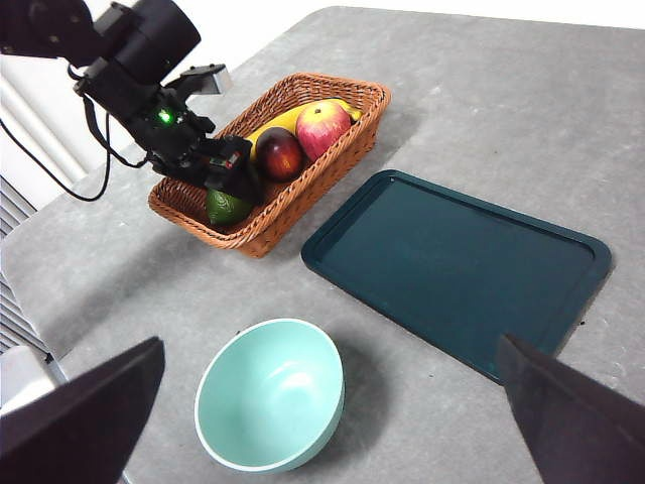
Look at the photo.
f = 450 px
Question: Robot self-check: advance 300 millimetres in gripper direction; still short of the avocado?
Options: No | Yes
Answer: Yes

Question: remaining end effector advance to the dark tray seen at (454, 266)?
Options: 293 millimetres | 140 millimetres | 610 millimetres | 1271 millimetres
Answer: 293 millimetres

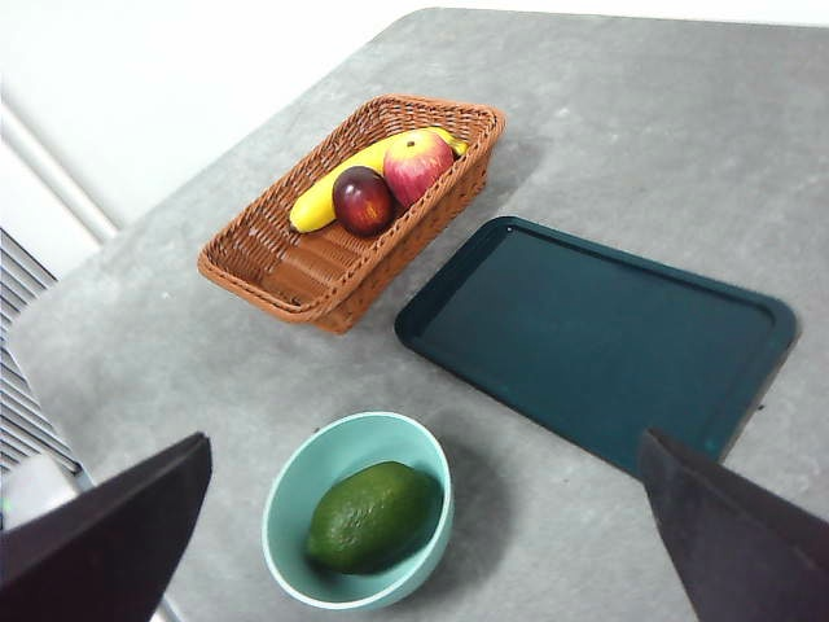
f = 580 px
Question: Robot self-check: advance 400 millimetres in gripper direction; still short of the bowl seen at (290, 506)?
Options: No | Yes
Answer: No

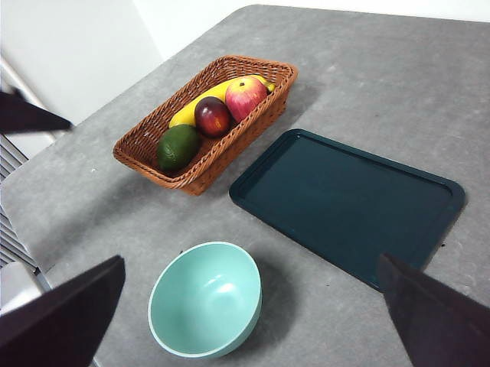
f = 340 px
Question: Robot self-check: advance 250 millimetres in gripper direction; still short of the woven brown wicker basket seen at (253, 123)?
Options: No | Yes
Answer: Yes

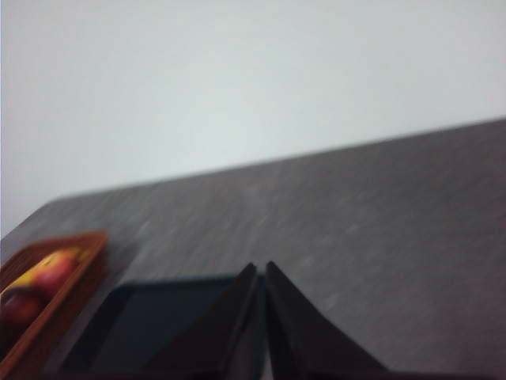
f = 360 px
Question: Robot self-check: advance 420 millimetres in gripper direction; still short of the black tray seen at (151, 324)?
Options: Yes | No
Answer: No

